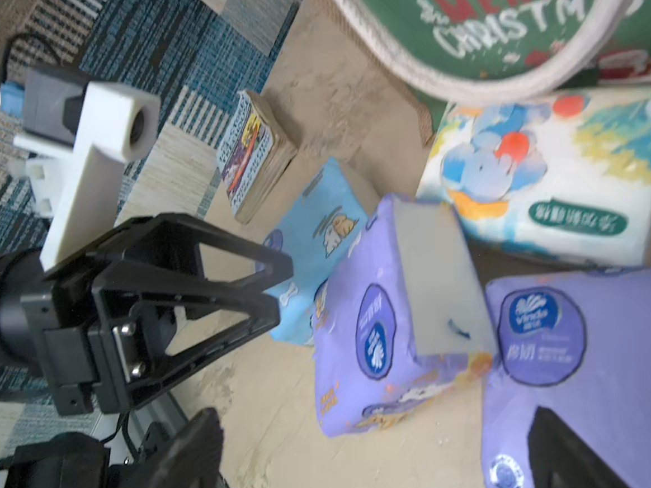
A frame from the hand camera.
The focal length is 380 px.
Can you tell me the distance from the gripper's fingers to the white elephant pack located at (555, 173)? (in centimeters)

16.4 centimeters

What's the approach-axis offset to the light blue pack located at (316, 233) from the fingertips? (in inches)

8.8 inches

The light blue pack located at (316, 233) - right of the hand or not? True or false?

false

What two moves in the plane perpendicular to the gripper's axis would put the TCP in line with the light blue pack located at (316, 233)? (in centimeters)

5.3 centimeters to the left and 6.7 centimeters down

